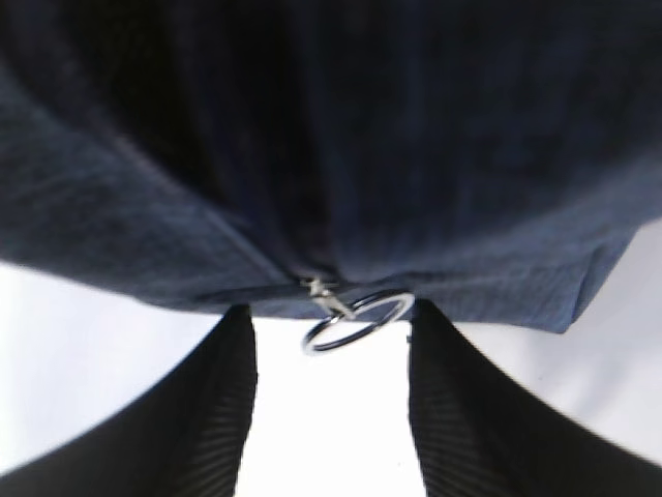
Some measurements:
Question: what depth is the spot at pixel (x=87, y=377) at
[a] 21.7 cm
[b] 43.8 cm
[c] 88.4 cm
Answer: a

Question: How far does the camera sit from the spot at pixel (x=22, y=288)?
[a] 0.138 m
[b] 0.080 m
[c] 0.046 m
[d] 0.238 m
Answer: d

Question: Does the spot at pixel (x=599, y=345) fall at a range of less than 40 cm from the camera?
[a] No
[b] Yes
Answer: b

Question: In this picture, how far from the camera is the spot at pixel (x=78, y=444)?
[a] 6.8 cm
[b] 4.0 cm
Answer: a

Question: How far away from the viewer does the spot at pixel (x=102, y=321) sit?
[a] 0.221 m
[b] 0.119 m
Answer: a

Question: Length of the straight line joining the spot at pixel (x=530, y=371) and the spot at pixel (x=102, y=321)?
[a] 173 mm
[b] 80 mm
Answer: a

